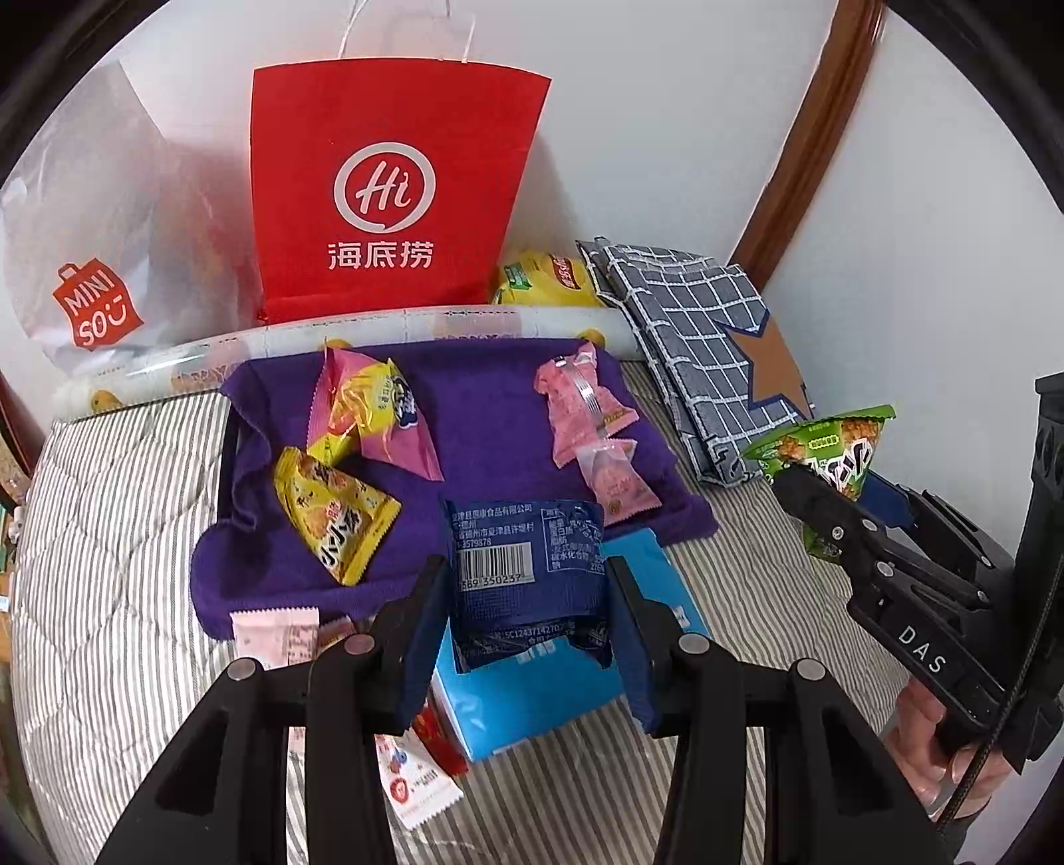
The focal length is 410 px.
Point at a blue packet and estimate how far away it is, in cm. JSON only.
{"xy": [530, 571], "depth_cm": 10.8}
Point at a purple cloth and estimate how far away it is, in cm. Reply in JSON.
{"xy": [474, 394], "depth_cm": 35.2}
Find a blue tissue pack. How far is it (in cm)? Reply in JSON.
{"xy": [500, 704], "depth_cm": 16.7}
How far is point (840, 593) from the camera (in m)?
0.329
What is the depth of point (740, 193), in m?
0.471
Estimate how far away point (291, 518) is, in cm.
23.0
